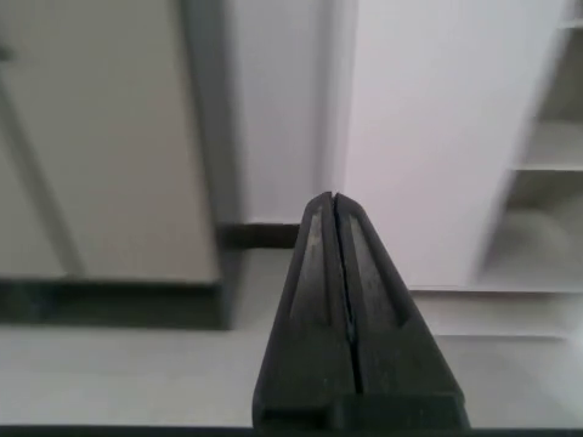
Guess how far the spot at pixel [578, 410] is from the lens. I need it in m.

0.752 metres

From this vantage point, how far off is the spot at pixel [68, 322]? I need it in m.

0.872 metres

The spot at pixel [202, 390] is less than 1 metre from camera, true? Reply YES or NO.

YES

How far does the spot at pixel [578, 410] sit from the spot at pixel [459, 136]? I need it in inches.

24.0 inches

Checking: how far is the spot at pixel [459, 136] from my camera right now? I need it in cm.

59.3 centimetres

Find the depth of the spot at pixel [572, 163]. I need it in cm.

69.7 centimetres

